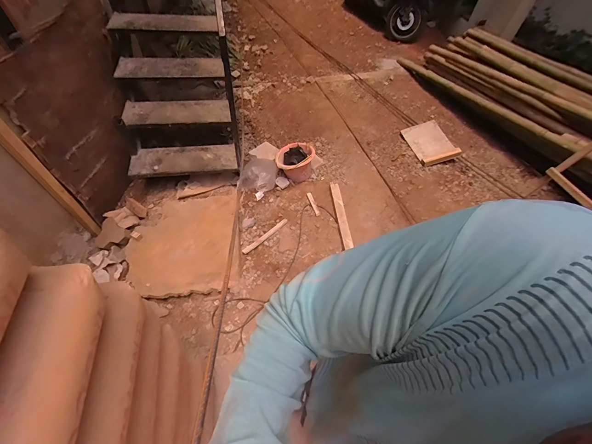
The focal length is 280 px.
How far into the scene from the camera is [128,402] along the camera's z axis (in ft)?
1.770

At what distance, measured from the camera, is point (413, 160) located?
6.815 ft

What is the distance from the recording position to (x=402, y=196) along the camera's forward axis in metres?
1.932

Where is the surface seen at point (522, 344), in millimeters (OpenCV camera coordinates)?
(129, 70, 161)

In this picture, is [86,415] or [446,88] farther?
[446,88]

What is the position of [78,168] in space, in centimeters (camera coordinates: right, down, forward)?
(-120.5, -29.4, 157.1)

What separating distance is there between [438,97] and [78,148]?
2.488 meters

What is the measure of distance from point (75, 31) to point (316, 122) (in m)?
1.605

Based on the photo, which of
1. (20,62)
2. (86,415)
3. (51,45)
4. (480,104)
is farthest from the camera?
(480,104)

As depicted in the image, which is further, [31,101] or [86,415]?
[31,101]

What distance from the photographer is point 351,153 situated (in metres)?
2.195

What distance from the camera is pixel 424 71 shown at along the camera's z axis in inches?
91.81

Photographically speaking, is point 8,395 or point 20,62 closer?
point 8,395

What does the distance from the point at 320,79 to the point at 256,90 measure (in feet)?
1.966

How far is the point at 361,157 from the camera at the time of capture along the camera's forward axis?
2150 mm

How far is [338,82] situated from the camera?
8.503ft

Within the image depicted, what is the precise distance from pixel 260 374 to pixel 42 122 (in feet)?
5.737

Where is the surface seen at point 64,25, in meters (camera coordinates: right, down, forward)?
(-1.223, -1.041, 1.497)

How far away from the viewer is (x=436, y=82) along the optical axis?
226.7 cm

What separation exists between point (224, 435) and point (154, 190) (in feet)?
6.443

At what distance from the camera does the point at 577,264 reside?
153 millimetres

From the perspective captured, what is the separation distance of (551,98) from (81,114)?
7.879 ft

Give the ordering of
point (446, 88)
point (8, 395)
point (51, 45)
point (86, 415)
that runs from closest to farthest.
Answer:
point (8, 395) → point (86, 415) → point (51, 45) → point (446, 88)
